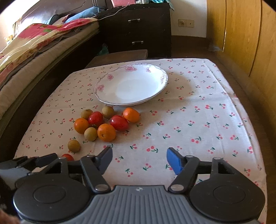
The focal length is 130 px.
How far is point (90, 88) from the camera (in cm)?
36.8
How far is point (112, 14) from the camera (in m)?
0.70
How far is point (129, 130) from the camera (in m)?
0.25
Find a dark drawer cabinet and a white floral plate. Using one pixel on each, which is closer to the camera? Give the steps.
Dark drawer cabinet: pixel (138, 29), depth ≈ 80.0 cm
White floral plate: pixel (155, 72), depth ≈ 33.1 cm
Comparison: 33.1 < 80.0
Closer to the camera: white floral plate
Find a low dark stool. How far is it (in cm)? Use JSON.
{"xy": [121, 55], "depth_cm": 52.3}
